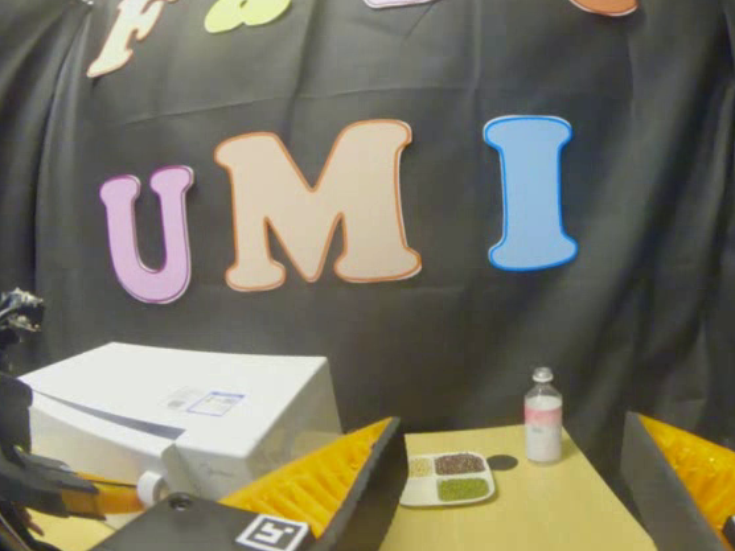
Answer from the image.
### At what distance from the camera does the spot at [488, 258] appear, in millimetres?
Close to 732 millimetres.

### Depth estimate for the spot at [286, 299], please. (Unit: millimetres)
814 millimetres or so.

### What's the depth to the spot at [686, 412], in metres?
Its depth is about 0.682 metres.

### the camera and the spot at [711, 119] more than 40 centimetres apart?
yes

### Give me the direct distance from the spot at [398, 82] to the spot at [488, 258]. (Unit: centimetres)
41.3 centimetres or so.

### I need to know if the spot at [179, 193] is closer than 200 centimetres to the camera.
yes

